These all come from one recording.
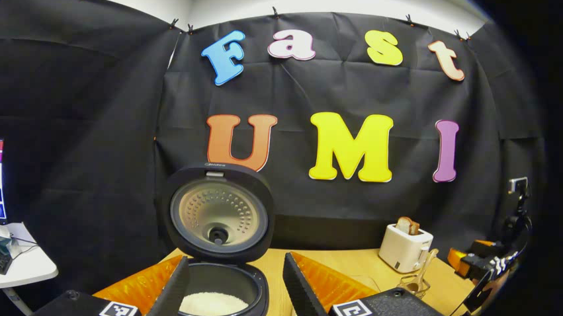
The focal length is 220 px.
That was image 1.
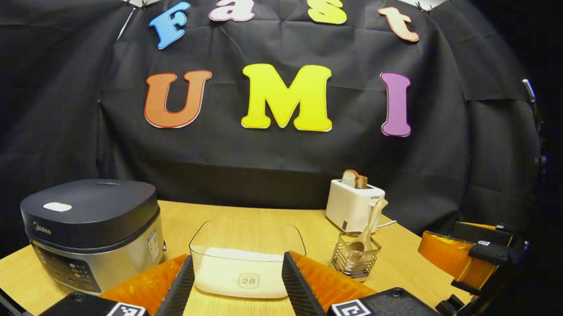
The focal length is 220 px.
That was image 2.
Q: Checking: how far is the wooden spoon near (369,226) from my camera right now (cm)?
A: 37.7 cm.
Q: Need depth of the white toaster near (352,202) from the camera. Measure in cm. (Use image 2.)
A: 56.6 cm.
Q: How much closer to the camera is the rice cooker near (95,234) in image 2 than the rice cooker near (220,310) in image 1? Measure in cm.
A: 13.3 cm.
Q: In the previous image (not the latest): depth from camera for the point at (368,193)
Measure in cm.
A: 77.1 cm.
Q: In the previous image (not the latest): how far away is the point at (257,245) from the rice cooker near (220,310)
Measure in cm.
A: 17.1 cm.
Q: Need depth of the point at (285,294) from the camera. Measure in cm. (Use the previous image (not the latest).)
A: 46.1 cm.
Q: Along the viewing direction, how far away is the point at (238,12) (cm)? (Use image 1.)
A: 97.8 cm.
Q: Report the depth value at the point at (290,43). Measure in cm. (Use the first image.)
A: 86.4 cm.
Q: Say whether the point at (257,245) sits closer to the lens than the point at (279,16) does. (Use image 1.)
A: Yes.
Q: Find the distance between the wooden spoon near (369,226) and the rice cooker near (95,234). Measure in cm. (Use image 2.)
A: 45.0 cm.
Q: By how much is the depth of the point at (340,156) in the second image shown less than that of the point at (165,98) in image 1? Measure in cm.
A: 13.6 cm.
